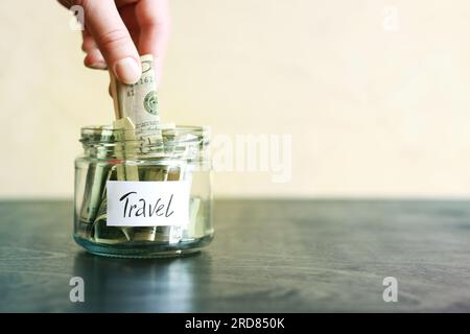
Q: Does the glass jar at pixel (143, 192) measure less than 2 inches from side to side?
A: no
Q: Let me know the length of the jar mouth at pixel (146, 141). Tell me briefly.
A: 3.3 inches or so.
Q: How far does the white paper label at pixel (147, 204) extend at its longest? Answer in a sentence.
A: I'd guess 2.0 inches.
